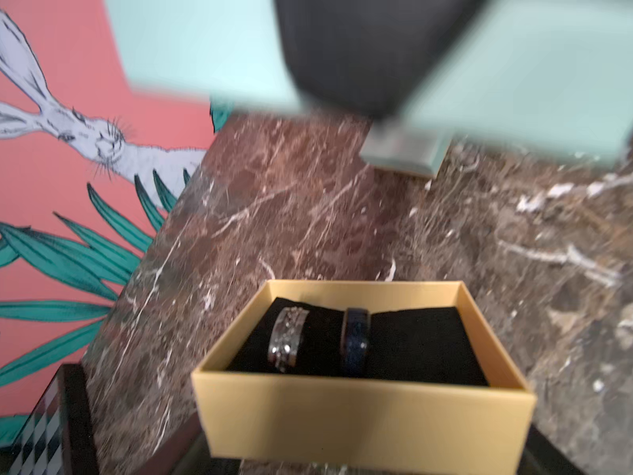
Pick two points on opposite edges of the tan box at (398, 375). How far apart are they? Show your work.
True span ~ 7.4 cm
Edge pixels: (194, 370), (525, 379)
Apparent span = sqrt((525 - 194)**2 + (379 - 370)**2) = 331 px
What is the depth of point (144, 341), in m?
0.406
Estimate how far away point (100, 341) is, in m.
0.477
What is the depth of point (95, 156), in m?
0.439
